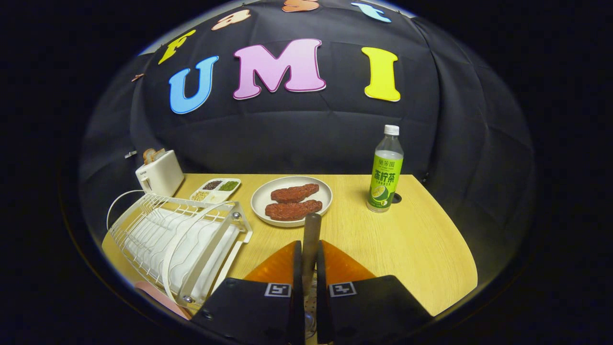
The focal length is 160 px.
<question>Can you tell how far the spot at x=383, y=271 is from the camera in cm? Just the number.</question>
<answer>18.7</answer>
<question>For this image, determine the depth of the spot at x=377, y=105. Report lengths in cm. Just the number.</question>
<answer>50.5</answer>
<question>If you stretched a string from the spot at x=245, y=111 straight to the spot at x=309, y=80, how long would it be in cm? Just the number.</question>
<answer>27.5</answer>
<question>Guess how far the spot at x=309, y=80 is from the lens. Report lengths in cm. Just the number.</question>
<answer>46.3</answer>
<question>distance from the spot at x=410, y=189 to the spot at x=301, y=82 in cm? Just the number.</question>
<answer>55.4</answer>
